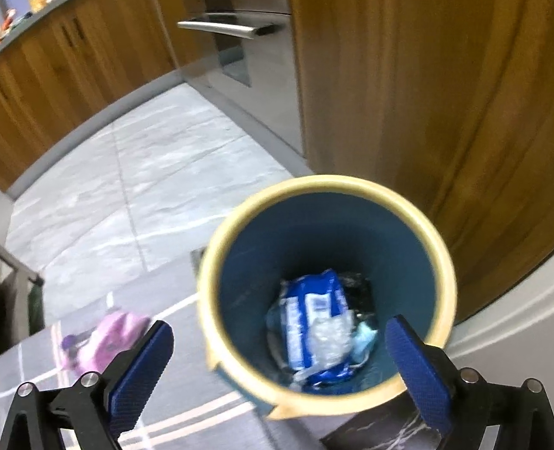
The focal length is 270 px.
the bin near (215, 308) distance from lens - 0.244 m.
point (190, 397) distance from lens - 0.219 m.
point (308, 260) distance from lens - 0.416 m.
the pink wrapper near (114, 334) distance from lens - 0.234 m.
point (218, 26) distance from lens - 0.436 m.
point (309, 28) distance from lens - 0.307 m.
